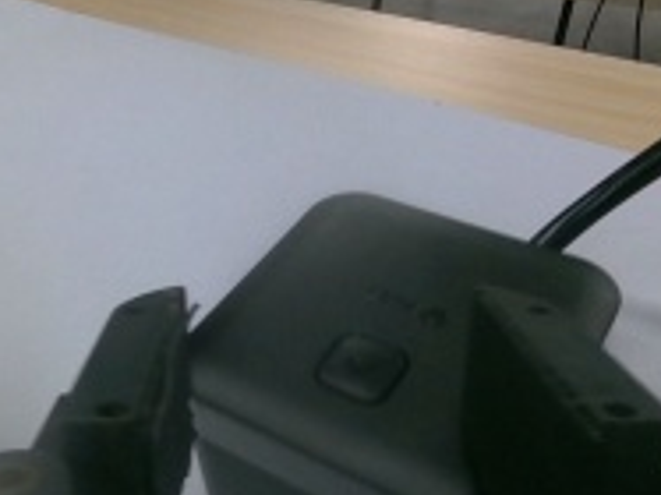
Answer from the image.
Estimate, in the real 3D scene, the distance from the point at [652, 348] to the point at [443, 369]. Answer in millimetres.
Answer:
100 millimetres.
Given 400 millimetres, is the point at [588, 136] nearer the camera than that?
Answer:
Yes.
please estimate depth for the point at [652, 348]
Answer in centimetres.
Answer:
19.7 centimetres.
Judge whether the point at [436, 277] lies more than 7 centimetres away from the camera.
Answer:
Yes.
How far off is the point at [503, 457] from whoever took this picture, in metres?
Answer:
0.085 metres.
